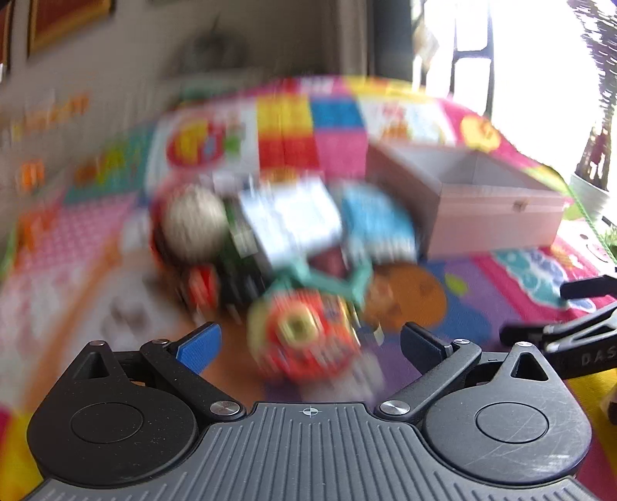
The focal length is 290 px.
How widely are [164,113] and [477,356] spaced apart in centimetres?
124.8

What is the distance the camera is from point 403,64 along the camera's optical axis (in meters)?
0.944

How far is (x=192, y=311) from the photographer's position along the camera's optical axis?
19.0 cm

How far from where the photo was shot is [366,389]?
15.0 centimetres

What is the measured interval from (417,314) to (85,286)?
0.980ft

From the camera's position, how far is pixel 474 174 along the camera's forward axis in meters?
0.400

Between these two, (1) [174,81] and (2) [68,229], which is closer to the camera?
(2) [68,229]

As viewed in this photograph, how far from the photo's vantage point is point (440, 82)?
2.694 meters

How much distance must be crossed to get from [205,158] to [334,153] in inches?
8.40

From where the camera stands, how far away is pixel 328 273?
22.0 centimetres

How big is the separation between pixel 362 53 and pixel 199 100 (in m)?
0.594

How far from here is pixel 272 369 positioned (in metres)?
0.145

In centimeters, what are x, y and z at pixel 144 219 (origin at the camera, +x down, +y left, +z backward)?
(-4.6, 21.1, -32.6)

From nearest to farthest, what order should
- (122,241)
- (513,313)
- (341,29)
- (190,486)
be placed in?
(190,486) → (513,313) → (122,241) → (341,29)

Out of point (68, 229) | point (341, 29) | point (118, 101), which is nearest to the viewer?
point (68, 229)

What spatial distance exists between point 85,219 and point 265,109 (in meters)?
0.370

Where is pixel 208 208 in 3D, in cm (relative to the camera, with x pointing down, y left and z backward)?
(-3.7, 7.8, -21.2)

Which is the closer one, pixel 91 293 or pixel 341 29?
pixel 91 293

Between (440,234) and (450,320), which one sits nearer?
(450,320)

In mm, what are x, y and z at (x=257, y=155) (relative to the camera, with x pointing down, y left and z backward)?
(-162, 85, -444)

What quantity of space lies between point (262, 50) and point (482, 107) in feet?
7.436

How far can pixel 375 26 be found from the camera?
801 mm

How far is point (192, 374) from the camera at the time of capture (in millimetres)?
74
